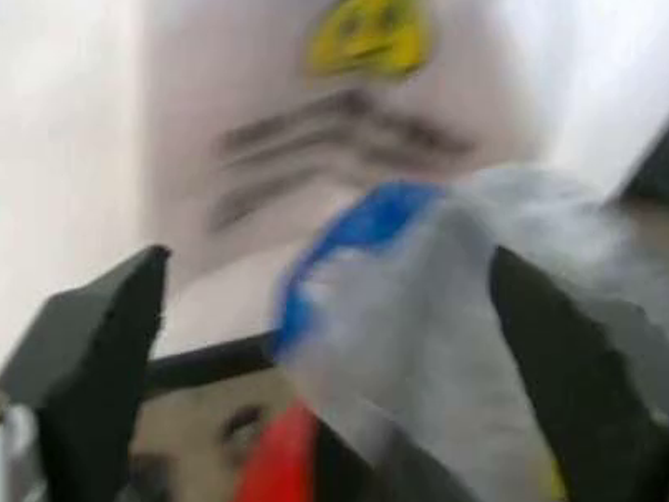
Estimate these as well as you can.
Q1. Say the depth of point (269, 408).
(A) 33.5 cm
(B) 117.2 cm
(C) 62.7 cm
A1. C

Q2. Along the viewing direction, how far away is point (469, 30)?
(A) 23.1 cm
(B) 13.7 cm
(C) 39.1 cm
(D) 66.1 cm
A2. C

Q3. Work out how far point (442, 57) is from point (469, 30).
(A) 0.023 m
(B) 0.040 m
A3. A

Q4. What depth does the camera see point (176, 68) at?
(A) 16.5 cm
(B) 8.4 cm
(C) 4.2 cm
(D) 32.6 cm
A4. D

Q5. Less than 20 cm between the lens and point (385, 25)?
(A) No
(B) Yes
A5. A

